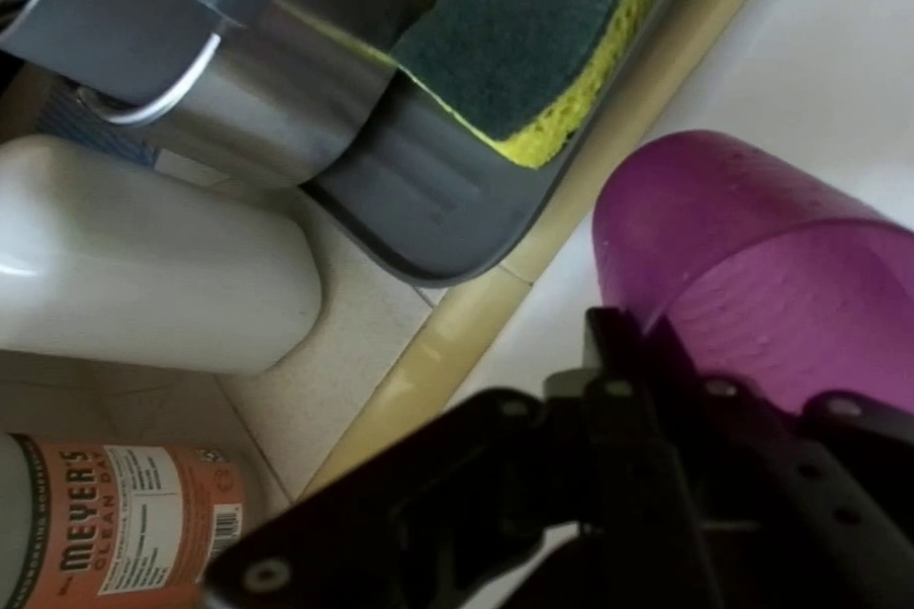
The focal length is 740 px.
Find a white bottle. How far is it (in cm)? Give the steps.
Position in the image: (128, 257)
Opposite edges: (64, 356), (86, 150)
Size in the image = √((86 - 64)² + (356 - 150)²) = 207 px
Actual size ≈ 7.5 cm
Distance from the camera = focal length × actual size / size in the image = 740 × 7.5 / 207 = 26.8 cm
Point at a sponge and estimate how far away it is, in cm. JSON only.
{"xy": [532, 24], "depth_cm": 21.6}
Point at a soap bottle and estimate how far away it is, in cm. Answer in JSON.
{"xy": [128, 519], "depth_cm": 27.2}
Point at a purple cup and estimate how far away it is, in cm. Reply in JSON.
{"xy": [714, 206], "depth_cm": 16.3}
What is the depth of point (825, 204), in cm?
15.2
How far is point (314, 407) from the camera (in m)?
0.33
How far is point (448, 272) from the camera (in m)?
0.24
